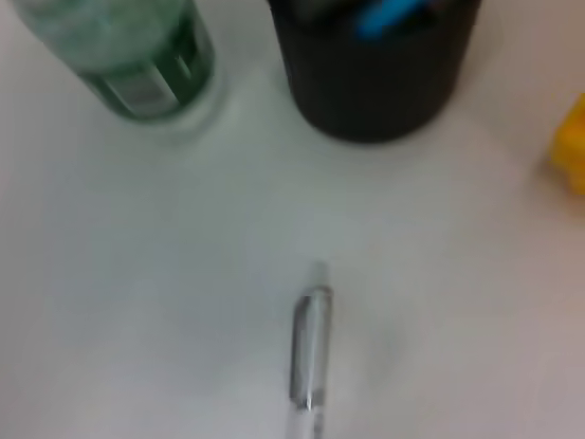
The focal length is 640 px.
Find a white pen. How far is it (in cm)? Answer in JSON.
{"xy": [306, 390], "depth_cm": 27.1}
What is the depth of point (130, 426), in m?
0.28
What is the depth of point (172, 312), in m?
0.30
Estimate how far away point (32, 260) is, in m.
0.31
